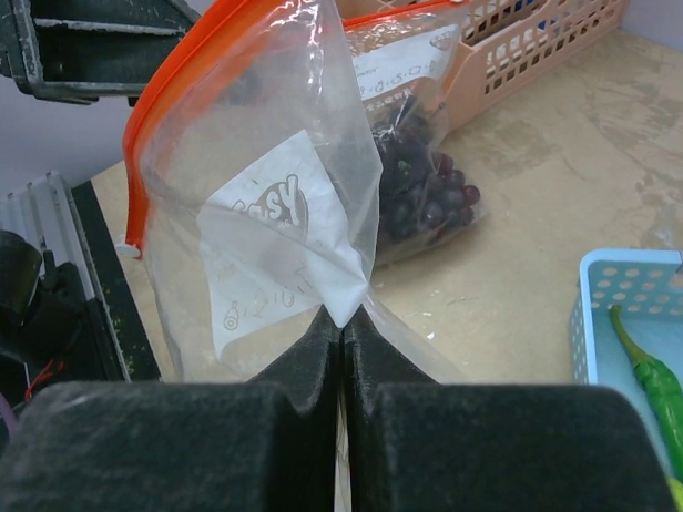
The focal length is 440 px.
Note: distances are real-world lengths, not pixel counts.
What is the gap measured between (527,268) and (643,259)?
0.113 m

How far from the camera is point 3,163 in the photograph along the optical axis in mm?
592

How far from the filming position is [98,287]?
506 mm

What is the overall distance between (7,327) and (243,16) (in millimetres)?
396

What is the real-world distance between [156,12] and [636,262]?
323 millimetres

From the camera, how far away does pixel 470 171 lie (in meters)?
0.485

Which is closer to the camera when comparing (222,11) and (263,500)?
(263,500)

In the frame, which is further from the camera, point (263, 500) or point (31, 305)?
point (31, 305)

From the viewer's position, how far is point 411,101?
1.213ft

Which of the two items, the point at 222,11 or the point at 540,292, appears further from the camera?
the point at 540,292

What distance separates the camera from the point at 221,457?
1.23 inches

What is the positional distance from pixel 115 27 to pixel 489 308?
342 millimetres

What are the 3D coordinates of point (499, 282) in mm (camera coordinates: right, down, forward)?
(147, 24, 403)

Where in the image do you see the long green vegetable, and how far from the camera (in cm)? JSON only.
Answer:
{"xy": [654, 393], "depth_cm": 30.9}

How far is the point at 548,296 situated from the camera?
1.265 ft

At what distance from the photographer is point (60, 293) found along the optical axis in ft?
1.616

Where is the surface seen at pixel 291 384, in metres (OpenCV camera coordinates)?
(-0.009, 0.023, 0.078)

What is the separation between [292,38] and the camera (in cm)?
10.3

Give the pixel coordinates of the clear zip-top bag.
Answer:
(272, 211)
